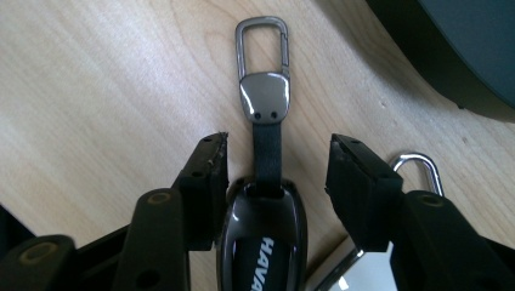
Find the true width of the silver carabiner clip near (264,86). Measure in mm.
=> 21
